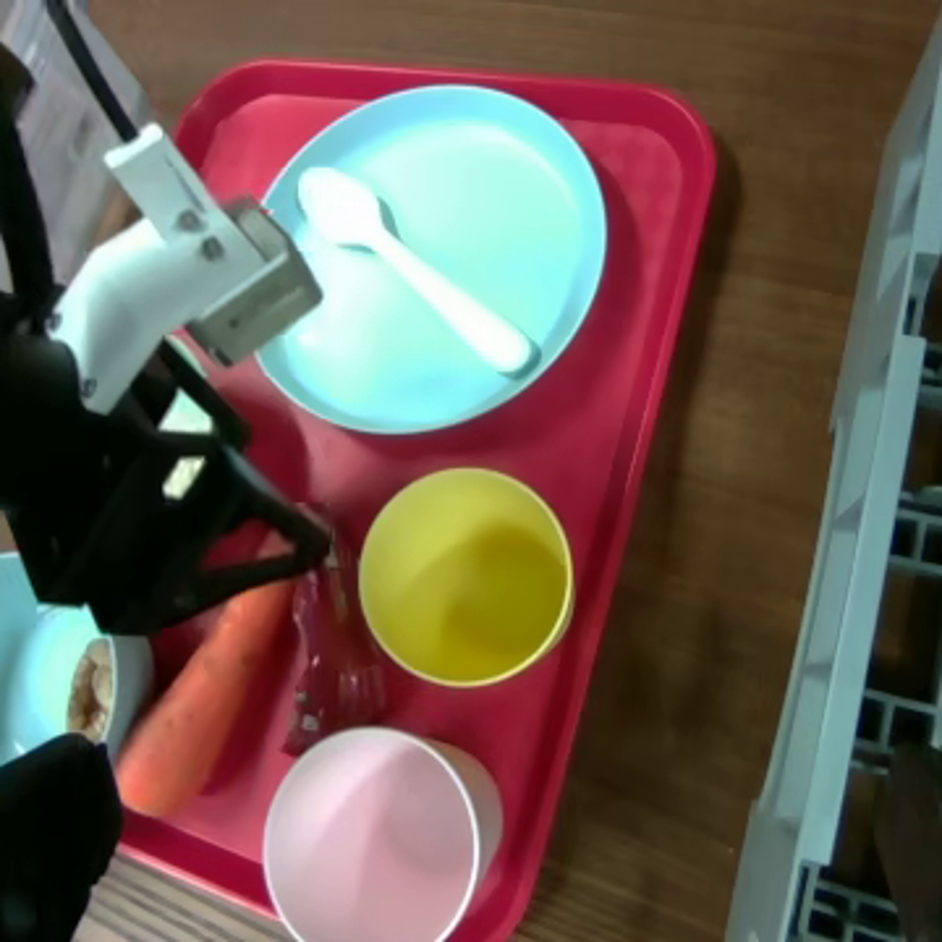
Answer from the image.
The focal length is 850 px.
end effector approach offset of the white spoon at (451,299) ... 33.2 cm.
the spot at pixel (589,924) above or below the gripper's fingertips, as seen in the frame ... Below.
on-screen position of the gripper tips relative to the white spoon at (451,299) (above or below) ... Below.
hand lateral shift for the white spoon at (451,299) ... 2.1 cm left.
